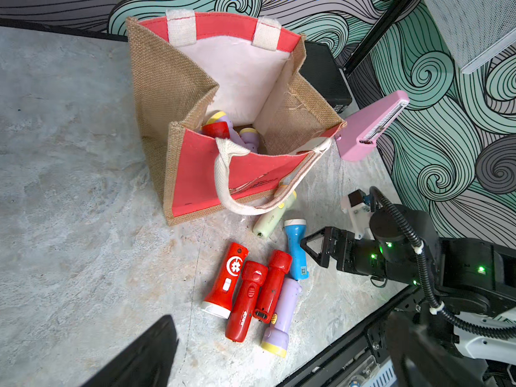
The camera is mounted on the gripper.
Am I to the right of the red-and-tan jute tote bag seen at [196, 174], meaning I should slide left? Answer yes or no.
Yes

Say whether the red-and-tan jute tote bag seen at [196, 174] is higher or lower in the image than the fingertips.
In the image, the red-and-tan jute tote bag seen at [196, 174] appears higher than the fingertips.

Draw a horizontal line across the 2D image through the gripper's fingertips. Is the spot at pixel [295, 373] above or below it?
In the 2D image, the spot at pixel [295, 373] is below the gripper's fingertips.

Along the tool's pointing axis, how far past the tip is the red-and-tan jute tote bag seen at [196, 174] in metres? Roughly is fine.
Along the gripper's pointing direction, the red-and-tan jute tote bag seen at [196, 174] lies ahead of the fingertips by 0.20 m.

